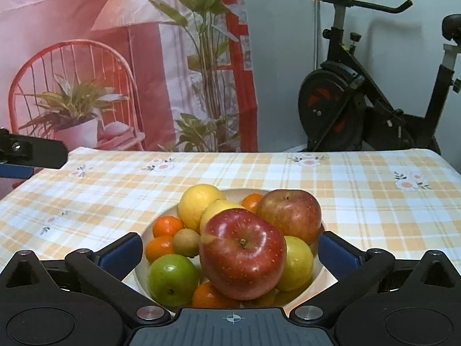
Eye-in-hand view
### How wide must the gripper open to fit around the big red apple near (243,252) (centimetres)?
I'd put it at 6.4 cm.

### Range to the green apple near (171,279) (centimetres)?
Depth: 19.7 cm.

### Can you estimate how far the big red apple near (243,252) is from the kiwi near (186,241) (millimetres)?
I'd say 78 mm.

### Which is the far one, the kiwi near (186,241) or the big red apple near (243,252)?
the kiwi

